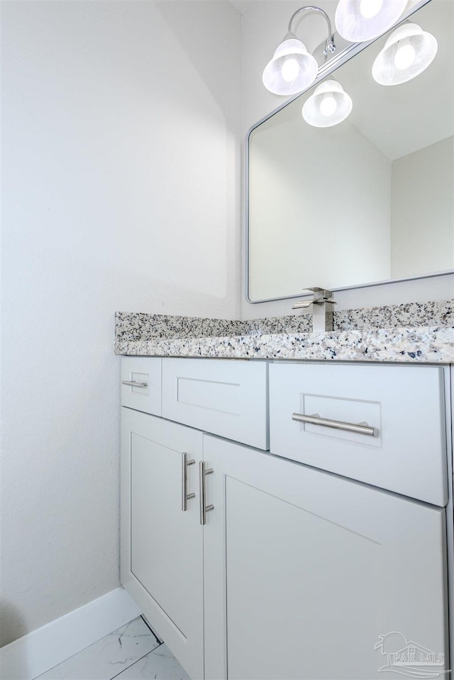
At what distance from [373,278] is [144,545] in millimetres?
1055

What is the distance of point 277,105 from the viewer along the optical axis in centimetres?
141

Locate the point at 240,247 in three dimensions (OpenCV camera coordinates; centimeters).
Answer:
(7, -44, 158)

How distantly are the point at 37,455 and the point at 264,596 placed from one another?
0.75 meters

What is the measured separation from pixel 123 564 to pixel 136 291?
92cm

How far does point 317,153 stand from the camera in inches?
49.1

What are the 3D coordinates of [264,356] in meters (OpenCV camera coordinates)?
(0.07, 0.03, 0.59)

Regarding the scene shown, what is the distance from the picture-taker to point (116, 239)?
3.89ft

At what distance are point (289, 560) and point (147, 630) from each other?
0.89 m

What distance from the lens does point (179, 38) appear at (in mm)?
1371

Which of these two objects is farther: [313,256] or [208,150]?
[208,150]

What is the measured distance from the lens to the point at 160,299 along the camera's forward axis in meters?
1.29

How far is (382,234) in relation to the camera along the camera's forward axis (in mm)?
1034

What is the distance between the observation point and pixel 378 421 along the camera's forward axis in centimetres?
44

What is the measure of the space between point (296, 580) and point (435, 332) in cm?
44

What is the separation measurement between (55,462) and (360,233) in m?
1.20

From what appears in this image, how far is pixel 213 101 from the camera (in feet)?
4.88

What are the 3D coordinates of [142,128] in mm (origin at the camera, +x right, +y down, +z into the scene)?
(-316, -795, 1262)

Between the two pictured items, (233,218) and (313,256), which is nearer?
(313,256)

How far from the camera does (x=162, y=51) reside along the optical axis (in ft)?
4.32

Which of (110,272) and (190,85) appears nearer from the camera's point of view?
(110,272)

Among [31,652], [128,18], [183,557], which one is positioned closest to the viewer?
[183,557]

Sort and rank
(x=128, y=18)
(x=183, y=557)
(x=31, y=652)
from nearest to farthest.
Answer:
(x=183, y=557)
(x=31, y=652)
(x=128, y=18)
